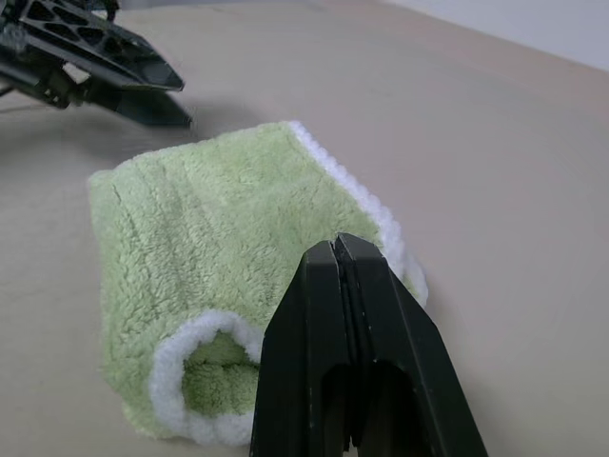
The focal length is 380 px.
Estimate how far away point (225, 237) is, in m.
0.135
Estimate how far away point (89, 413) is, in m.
0.124
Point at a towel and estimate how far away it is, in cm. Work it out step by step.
Position in the image: (206, 226)
Endpoints: (103, 361), (346, 171)
Size in the image = √((346 − 103)² + (361 − 171)²) = 308 px
True size ≈ 10.6 cm
Depth = focal length × true size / size in the image = 380 × 10.6 / 308 = 13.1 cm
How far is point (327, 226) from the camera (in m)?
0.130
